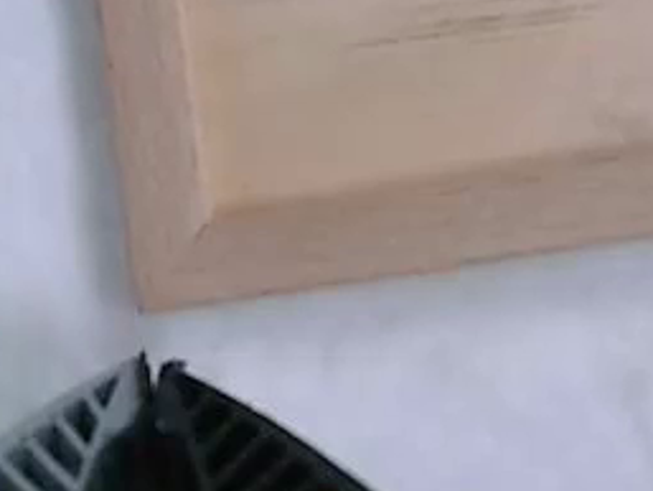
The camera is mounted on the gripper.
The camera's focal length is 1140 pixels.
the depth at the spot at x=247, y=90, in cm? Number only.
14.5

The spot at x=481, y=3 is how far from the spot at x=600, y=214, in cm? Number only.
3.0

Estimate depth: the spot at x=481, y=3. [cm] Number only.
14.7

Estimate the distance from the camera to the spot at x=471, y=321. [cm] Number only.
14.0

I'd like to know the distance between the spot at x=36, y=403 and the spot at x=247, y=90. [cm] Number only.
4.7

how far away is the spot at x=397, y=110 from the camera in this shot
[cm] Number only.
14.5

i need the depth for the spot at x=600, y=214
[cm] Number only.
14.5

